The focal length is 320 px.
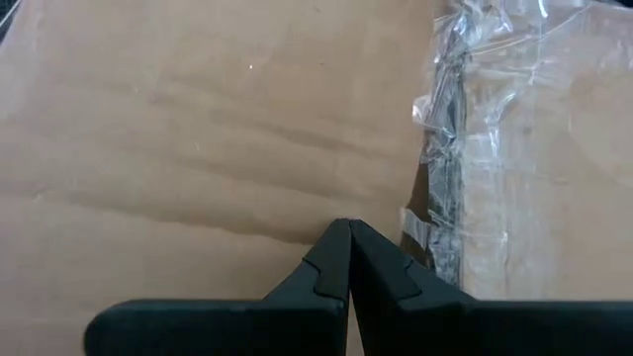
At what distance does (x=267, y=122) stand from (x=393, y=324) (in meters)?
0.08

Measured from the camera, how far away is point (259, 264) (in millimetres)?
110

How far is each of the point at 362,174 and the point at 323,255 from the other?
0.05 meters

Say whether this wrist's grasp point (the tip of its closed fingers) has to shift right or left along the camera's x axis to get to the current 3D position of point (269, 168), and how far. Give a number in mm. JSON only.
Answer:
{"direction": "left", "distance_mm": 28}

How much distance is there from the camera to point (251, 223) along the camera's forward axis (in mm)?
112

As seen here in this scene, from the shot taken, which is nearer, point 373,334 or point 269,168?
point 373,334

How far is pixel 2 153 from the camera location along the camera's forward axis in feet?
0.33

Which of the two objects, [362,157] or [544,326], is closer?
[544,326]

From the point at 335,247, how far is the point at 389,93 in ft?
0.26

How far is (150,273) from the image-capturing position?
0.10m

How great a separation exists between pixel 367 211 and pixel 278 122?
0.05 m

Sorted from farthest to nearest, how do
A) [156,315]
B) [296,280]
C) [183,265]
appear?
[183,265], [296,280], [156,315]

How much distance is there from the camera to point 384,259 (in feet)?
0.24

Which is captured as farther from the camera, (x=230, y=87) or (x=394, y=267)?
(x=230, y=87)

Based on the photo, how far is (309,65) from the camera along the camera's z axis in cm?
12.6

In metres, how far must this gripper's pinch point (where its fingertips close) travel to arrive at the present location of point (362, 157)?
0.03

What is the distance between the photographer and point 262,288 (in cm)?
10.9

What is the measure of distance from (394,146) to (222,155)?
0.07 meters

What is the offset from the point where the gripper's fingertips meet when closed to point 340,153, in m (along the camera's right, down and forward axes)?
(-0.002, -0.030, 0.014)

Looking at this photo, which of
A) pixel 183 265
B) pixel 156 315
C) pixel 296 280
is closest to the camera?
pixel 156 315

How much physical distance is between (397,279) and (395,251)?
0.01 m

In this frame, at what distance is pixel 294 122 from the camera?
122 millimetres

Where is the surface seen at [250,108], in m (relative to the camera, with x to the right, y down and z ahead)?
(-0.025, -0.027, 0.119)

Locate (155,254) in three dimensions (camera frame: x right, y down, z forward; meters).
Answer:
(-0.053, 0.024, 0.103)

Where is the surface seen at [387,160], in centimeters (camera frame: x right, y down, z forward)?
(2.7, -0.8, 12.7)

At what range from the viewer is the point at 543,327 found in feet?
0.12
